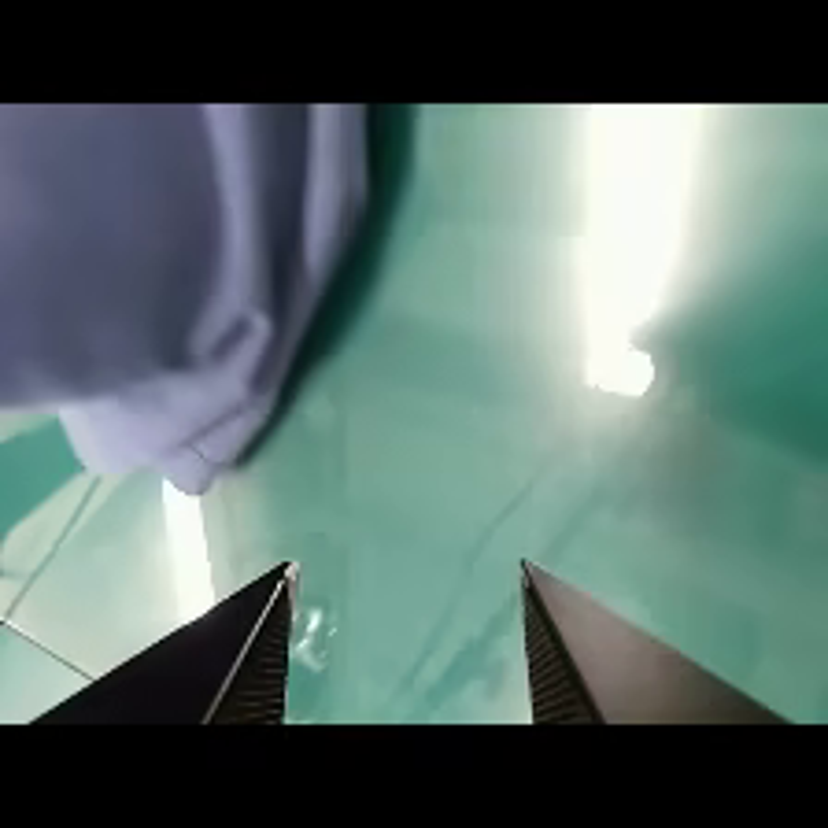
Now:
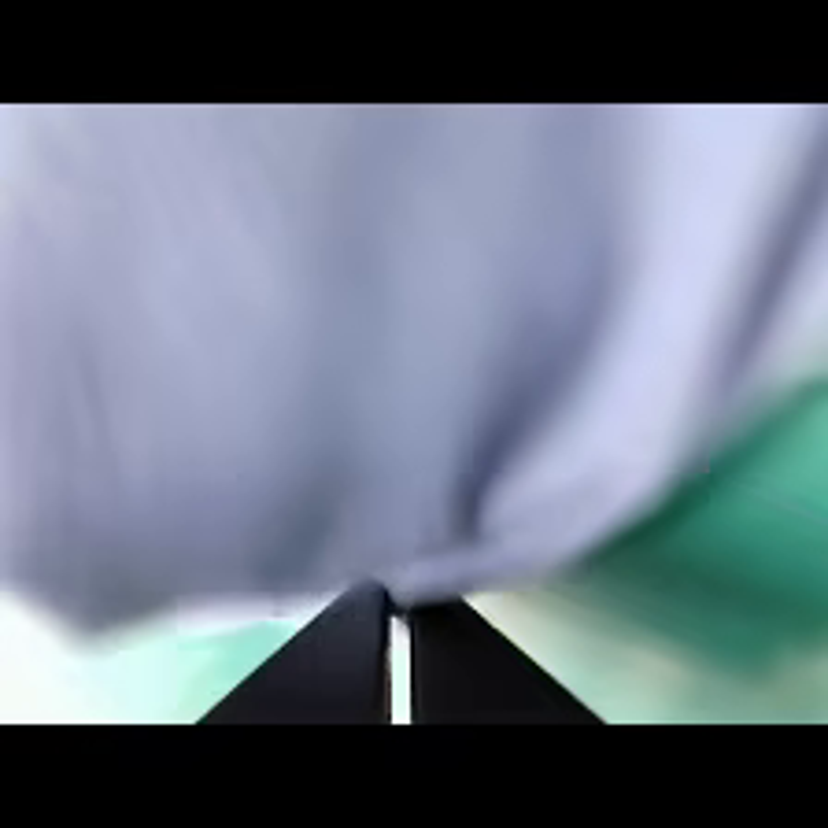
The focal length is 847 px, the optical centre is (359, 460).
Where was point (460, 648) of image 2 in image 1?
on the gripper
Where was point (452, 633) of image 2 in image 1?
on the gripper
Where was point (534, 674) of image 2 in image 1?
on the gripper
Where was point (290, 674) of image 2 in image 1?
on the gripper
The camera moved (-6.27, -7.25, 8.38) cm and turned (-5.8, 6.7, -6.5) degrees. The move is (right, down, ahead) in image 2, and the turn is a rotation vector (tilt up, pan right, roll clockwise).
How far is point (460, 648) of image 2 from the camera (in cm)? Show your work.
In image 1: it moves with the camera, so can't triangulate
Estimated depth ≈ 12.6 cm
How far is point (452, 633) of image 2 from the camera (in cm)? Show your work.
In image 1: it moves with the camera, so can't triangulate
Estimated depth ≈ 13.1 cm
